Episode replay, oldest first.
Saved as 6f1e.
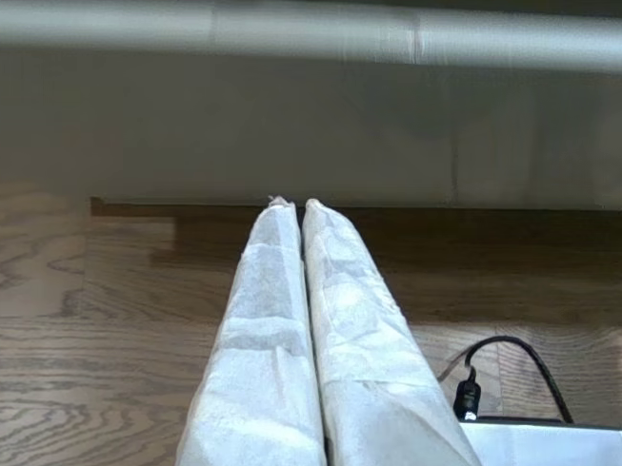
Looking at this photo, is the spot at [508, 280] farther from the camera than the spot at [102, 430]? yes
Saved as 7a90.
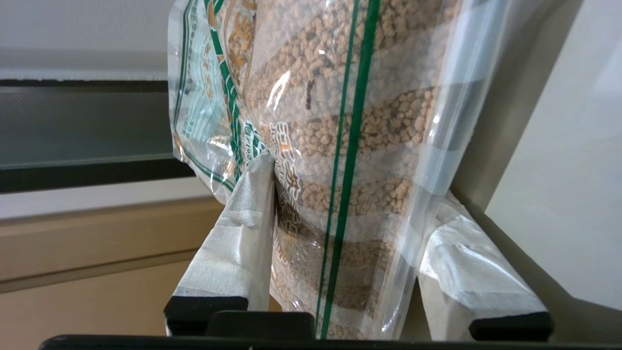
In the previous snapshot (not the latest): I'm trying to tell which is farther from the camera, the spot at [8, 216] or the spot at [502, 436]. The spot at [8, 216] is the farther one.
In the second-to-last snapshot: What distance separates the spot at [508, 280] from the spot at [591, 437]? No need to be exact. ~36 cm
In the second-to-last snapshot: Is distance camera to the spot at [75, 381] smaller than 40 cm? no
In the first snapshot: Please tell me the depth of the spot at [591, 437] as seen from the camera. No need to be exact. Roughly 68 cm.
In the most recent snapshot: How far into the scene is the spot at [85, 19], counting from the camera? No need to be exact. 32 cm.
